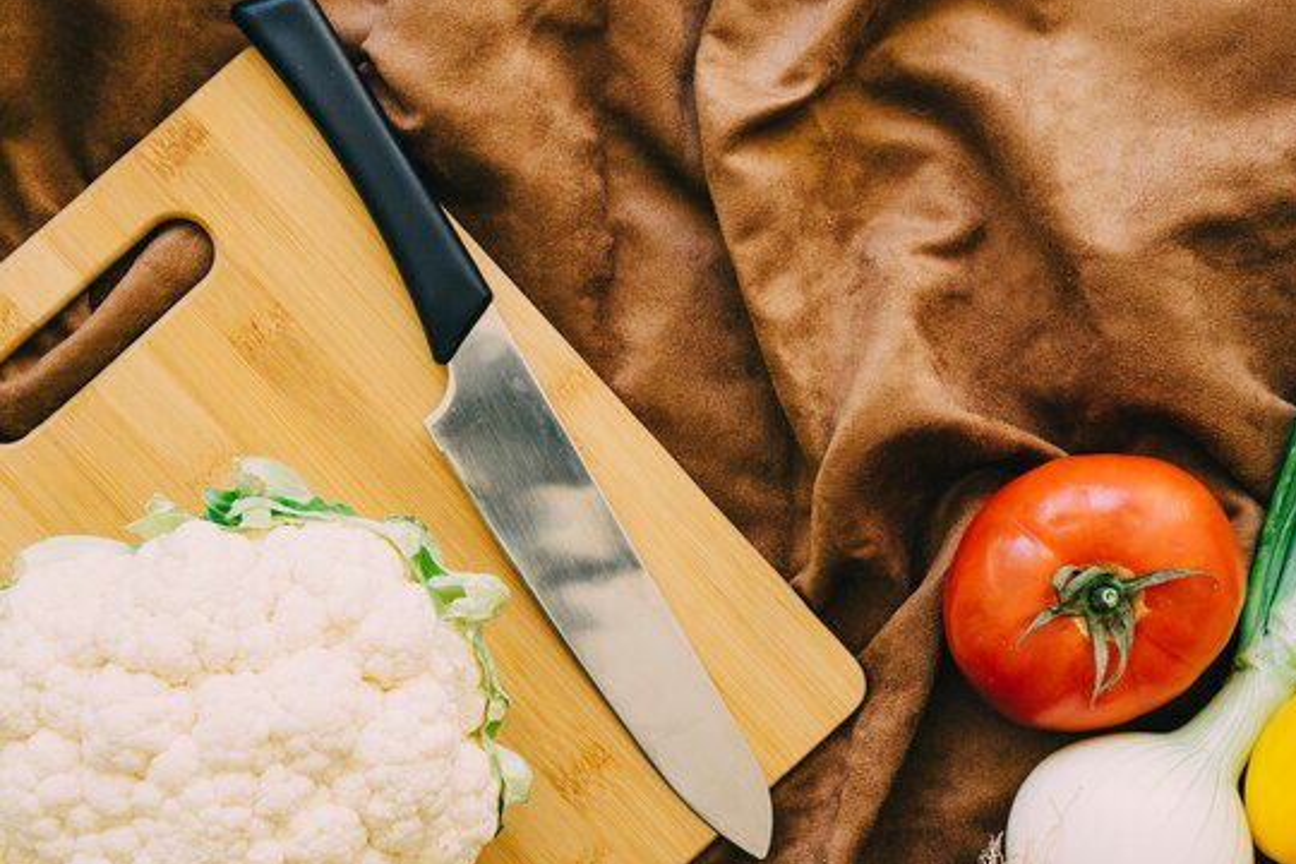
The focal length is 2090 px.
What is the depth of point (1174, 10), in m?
0.640
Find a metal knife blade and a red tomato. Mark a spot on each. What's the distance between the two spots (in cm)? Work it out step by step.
Metal knife blade: at (596, 582), depth ≈ 61.4 cm
Red tomato: at (1090, 584), depth ≈ 58.7 cm
Difference in the image plane ≈ 14.1 cm
Depth difference = 61.4 - 58.7 = 2.7 cm
Total distance = sqrt(difference in the image plane^2 + depth difference^2) = sqrt(14.1^2 + 2.7^2) = 14.4 cm
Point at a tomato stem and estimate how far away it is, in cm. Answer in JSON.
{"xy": [1102, 613], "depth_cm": 58.9}
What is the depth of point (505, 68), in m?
0.644
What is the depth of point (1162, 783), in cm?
61.0
